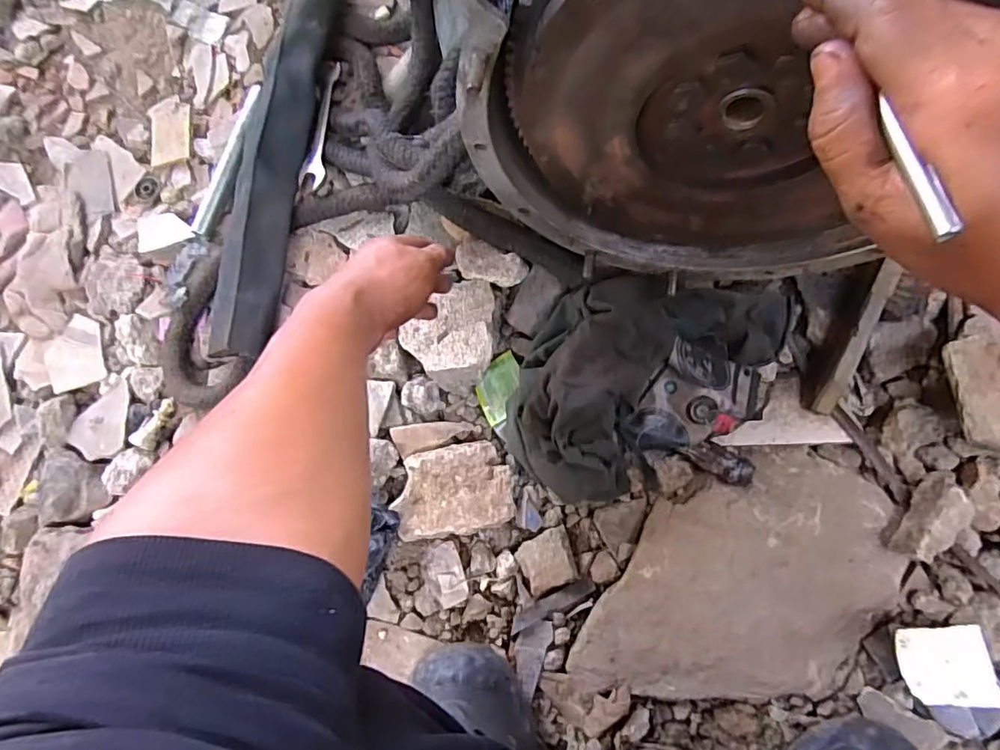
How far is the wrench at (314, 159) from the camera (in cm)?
61.9
